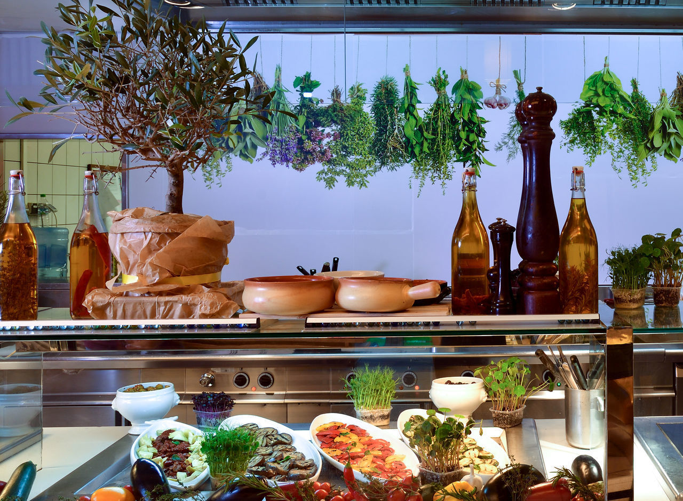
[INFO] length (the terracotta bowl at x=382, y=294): 23 centimeters
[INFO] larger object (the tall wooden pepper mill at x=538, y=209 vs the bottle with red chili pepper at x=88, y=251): the tall wooden pepper mill
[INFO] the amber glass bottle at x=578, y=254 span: 32 centimeters
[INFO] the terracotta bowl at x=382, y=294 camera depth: 196 centimeters
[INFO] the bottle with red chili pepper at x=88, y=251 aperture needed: 9 centimeters
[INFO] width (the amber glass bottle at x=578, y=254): 8 centimeters
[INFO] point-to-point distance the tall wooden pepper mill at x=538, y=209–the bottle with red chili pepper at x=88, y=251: 102 centimeters
